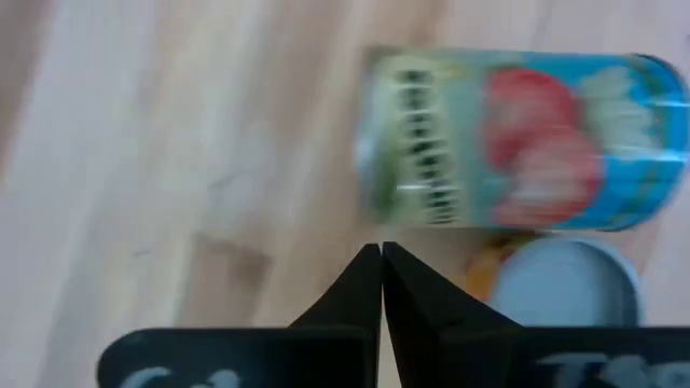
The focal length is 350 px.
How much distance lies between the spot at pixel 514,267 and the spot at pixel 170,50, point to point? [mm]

182mm

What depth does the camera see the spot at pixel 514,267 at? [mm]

142mm

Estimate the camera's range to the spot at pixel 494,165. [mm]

105mm

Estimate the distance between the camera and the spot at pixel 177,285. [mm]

164mm

